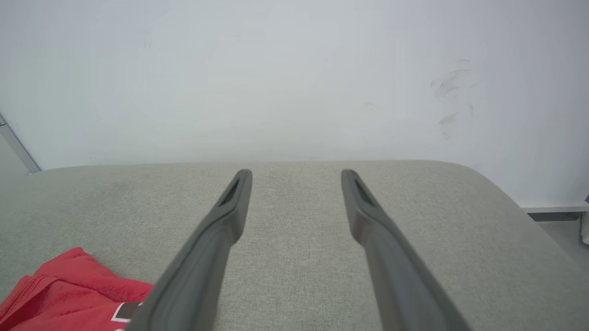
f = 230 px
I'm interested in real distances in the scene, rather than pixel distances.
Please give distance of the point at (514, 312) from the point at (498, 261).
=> 6.2 cm.
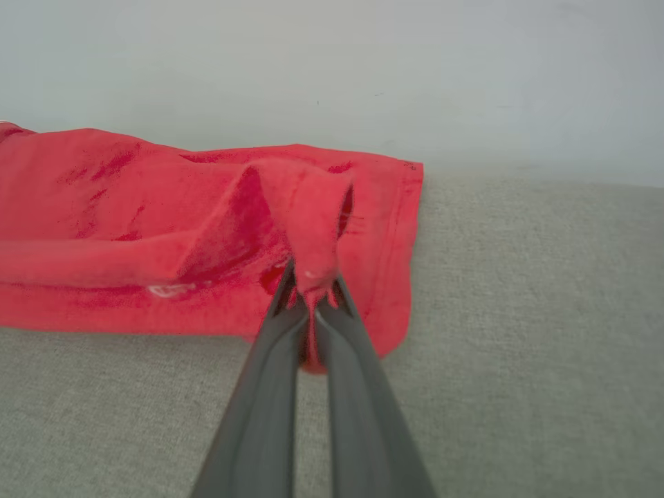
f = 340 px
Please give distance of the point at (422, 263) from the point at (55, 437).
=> 22.5 cm.
